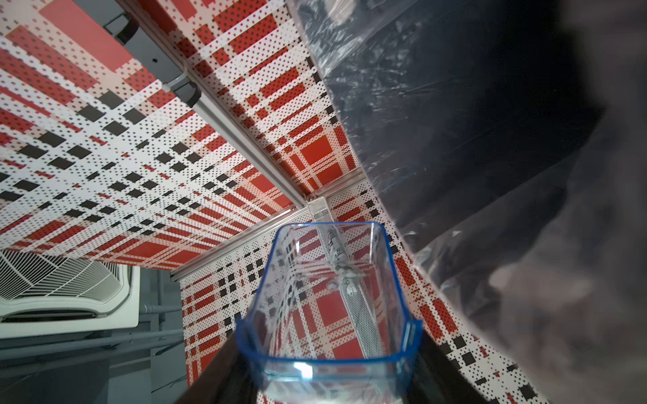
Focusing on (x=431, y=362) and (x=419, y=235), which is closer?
(x=431, y=362)

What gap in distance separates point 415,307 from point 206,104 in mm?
582

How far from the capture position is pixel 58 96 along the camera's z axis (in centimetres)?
28.3

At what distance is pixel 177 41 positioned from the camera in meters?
0.291

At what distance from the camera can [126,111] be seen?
32.6cm

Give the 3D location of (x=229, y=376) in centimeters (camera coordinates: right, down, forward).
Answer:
(-2.7, 4.7, 6.3)

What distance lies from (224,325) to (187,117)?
58.2 centimetres

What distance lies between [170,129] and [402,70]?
0.368m

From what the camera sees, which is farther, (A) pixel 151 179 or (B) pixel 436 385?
(A) pixel 151 179

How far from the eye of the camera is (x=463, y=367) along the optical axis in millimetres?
483

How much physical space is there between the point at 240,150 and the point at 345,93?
0.270 m

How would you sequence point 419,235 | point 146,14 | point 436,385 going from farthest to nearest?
1. point 146,14
2. point 419,235
3. point 436,385

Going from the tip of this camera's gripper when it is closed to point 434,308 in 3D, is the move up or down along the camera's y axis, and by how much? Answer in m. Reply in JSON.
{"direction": "down", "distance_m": 0.192}

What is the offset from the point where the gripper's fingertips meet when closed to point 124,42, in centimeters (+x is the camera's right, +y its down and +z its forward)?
(-21.2, -20.3, 14.1)

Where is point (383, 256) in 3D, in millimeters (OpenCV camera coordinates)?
(28, 26, 109)

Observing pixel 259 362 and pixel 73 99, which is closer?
pixel 259 362

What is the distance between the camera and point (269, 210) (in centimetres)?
70.7

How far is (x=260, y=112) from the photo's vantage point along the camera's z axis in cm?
42.3

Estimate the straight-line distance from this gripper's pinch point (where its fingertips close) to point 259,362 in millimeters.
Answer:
35

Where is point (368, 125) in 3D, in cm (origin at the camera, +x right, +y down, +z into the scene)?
(4.2, -6.7, 22.2)

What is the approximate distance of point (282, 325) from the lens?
4.13 inches

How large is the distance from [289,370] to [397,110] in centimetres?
20.8

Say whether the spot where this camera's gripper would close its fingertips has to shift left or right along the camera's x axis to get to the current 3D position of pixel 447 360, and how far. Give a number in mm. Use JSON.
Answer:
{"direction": "right", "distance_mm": 36}

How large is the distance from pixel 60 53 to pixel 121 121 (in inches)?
3.63

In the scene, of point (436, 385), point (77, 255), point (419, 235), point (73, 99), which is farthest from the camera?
point (77, 255)

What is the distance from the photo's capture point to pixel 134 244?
57.5 cm

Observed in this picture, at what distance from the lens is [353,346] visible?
3.32 inches
